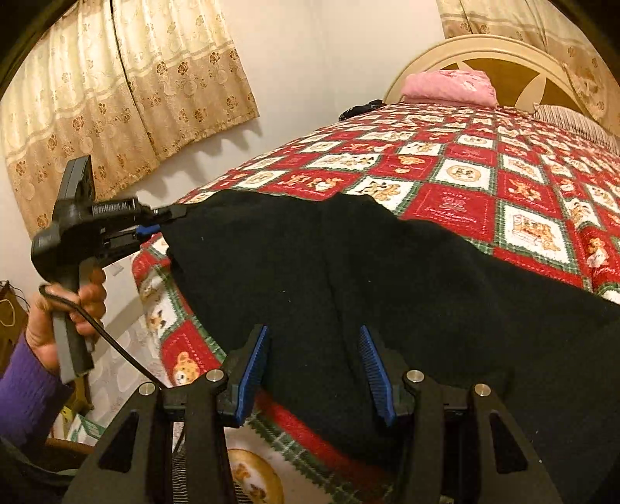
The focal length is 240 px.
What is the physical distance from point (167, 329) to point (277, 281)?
0.12m

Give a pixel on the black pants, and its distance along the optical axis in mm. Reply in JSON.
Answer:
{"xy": [388, 271], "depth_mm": 143}

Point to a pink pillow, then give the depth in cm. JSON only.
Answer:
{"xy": [450, 87], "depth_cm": 87.0}

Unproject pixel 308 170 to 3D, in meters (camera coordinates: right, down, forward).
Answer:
(-0.008, -0.168, 0.397)

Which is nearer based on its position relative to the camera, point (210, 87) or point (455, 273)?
point (455, 273)

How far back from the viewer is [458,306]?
11.4cm

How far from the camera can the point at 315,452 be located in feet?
0.30

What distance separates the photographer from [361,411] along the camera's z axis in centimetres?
9.5

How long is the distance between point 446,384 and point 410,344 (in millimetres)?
30

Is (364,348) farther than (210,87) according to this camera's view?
No

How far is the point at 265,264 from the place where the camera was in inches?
6.93

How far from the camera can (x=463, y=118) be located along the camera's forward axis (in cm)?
59.6

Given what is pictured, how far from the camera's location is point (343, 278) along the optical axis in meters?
0.15

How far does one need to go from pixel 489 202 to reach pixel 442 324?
0.611 feet

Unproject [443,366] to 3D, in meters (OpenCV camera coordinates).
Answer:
(0.065, 0.049, 0.098)

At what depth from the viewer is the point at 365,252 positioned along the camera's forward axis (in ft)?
0.51

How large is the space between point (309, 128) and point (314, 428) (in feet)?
6.58

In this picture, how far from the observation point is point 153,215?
0.20 meters

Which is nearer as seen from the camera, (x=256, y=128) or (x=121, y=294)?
(x=121, y=294)

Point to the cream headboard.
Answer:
(484, 50)
